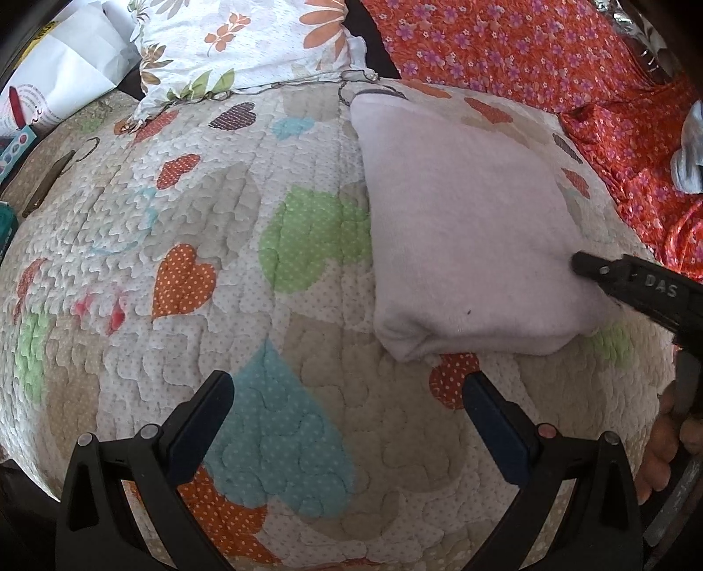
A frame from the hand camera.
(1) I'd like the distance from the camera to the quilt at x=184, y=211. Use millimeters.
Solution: Approximately 201 millimeters
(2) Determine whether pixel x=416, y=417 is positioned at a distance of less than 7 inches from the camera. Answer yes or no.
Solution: Yes
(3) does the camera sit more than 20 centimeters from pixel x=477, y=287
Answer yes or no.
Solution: No
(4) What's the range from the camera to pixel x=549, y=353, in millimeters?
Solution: Approximately 143 millimeters
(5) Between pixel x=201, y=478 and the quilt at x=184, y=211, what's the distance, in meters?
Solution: Approximately 0.210 meters
